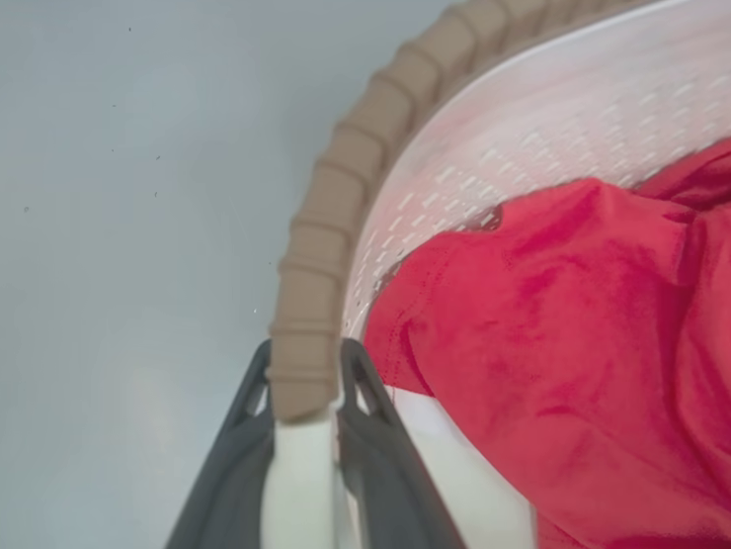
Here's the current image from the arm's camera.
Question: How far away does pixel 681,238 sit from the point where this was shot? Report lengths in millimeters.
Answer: 185 mm

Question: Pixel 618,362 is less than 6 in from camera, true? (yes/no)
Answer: No

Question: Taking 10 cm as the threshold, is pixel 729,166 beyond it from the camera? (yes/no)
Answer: Yes

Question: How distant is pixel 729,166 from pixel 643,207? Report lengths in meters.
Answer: 0.033 m

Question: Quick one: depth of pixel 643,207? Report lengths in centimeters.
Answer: 18.4 cm

